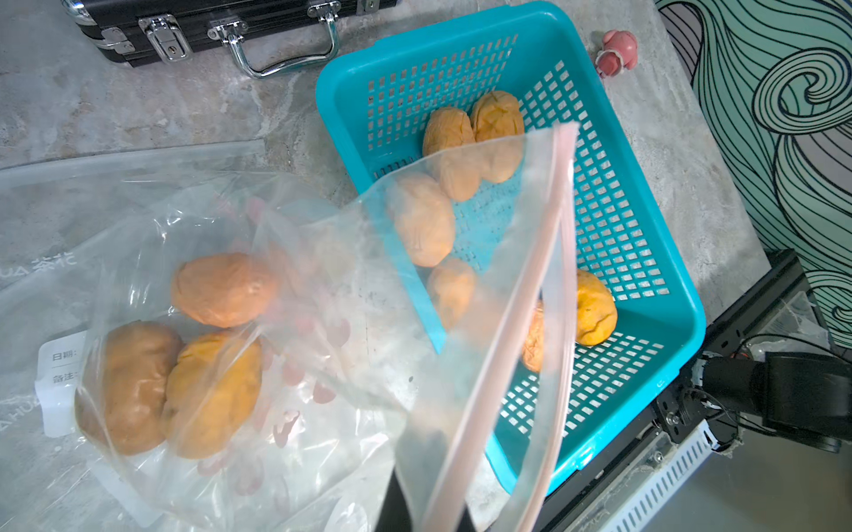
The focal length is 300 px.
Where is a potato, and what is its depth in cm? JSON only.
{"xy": [143, 346], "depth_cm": 23.2}
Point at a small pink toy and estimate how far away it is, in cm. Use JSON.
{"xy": [619, 54], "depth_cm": 41.8}
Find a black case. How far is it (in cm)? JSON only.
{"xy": [267, 17], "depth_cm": 28.9}
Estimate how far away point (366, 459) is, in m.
0.30
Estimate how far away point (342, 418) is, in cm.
29.3
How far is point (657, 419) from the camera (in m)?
0.40
